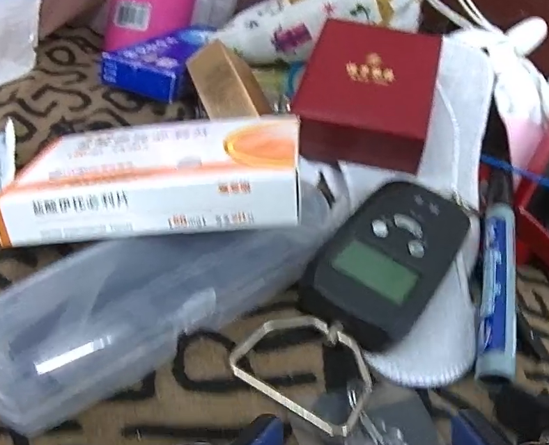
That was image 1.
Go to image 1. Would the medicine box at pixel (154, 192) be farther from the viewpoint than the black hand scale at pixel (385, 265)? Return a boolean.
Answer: False
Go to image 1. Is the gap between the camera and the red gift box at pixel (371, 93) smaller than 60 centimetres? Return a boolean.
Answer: True
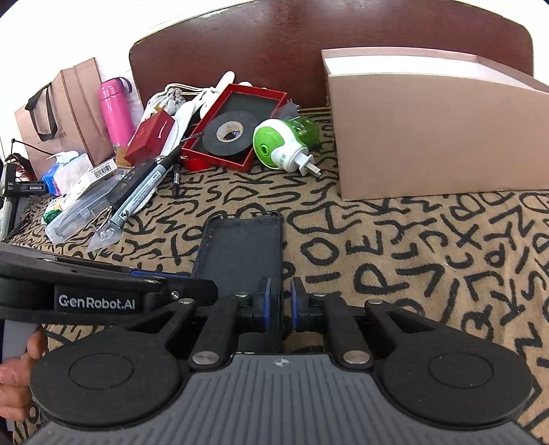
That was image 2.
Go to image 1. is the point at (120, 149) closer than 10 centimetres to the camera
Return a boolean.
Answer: False
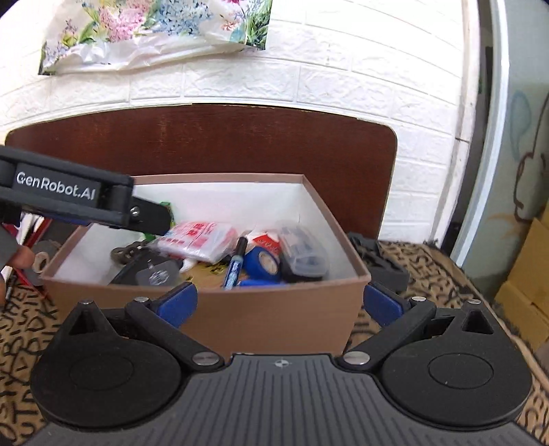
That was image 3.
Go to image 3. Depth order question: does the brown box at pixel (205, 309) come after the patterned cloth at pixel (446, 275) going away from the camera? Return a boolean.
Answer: False
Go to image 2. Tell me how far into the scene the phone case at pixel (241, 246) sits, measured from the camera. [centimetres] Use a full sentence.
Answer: The z-distance from the camera to the phone case at pixel (241, 246) is 18.6 centimetres.
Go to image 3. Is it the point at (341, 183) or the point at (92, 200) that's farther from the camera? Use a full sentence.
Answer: Of the two, the point at (341, 183) and the point at (92, 200), the farther is the point at (341, 183).
